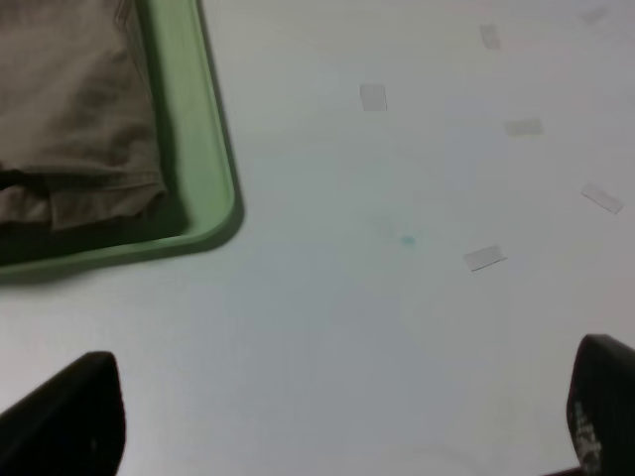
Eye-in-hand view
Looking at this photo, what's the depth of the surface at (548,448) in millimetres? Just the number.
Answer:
347
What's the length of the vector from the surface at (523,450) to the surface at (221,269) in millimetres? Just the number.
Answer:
212
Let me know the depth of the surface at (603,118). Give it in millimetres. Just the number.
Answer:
486
